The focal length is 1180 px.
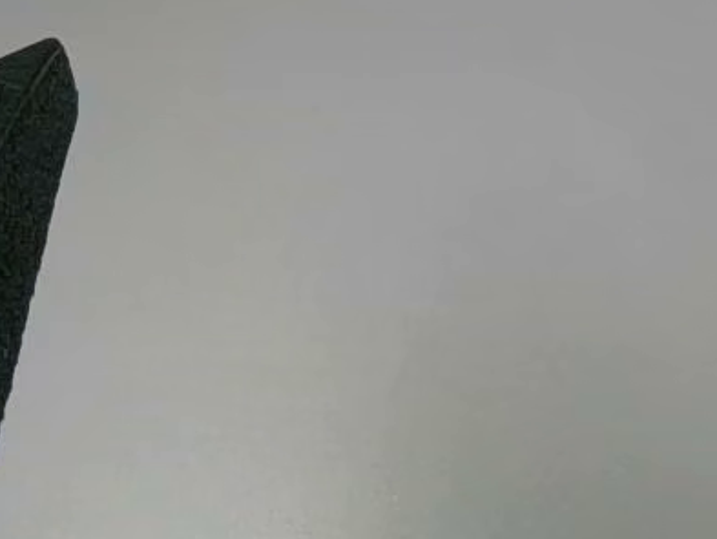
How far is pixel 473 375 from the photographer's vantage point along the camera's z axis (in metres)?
0.260

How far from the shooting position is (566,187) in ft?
0.953

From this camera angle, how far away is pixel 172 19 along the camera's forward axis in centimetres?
37.0

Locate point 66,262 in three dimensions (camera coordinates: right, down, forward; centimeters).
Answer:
(-7.3, -0.3, 30.8)

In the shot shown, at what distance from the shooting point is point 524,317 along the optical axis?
0.876ft

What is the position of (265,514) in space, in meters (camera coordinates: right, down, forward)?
(-0.018, 0.048, 0.249)

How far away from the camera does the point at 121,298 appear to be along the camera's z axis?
29.6cm

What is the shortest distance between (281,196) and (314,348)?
51 mm

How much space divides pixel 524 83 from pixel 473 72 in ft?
0.053

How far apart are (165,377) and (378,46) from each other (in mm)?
121

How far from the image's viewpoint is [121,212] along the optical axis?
1.035ft

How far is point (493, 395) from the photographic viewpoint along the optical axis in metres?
0.256

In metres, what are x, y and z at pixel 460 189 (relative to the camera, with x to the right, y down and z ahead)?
(0.026, -0.021, 0.297)

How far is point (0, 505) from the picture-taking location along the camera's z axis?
10.39 inches

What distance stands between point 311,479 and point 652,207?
0.103 m

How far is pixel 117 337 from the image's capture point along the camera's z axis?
288 mm

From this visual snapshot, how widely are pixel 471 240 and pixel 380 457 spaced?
61 mm
